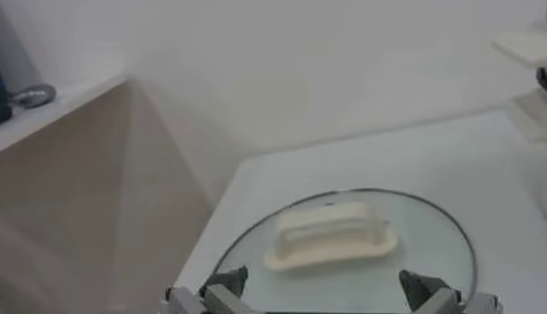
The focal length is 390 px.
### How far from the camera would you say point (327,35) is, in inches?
About 24.8 in.

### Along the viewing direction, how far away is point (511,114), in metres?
About 0.312 m.

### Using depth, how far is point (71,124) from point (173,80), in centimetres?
About 25.0 cm.

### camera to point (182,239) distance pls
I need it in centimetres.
About 86.9 cm.

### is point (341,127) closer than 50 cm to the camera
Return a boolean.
False

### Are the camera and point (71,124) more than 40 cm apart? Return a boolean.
True

